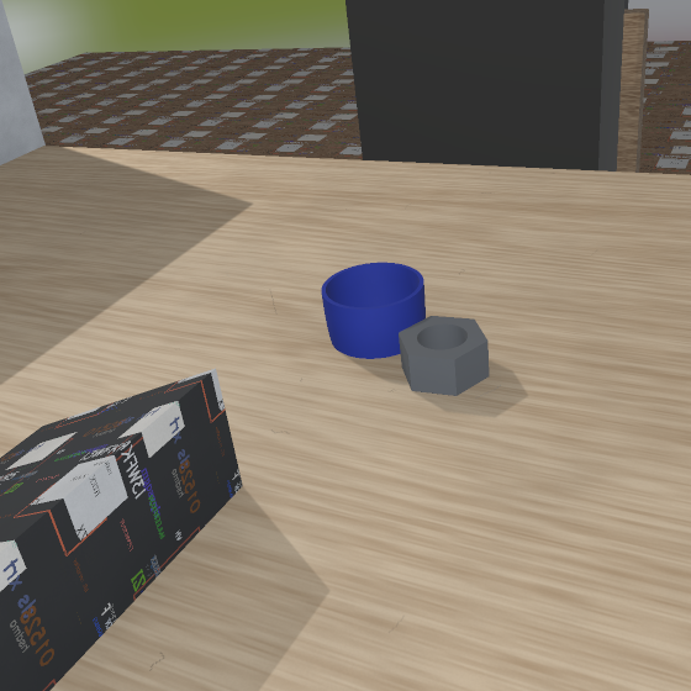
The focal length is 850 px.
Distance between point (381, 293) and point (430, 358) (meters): 0.089 metres
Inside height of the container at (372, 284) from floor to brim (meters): 0.026 metres
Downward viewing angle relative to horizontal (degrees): 30 degrees
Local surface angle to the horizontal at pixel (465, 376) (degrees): 90 degrees
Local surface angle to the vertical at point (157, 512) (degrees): 0 degrees
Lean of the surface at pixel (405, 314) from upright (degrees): 1 degree
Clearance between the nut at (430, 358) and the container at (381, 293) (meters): 0.009 metres
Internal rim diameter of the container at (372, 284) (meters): 0.049 metres
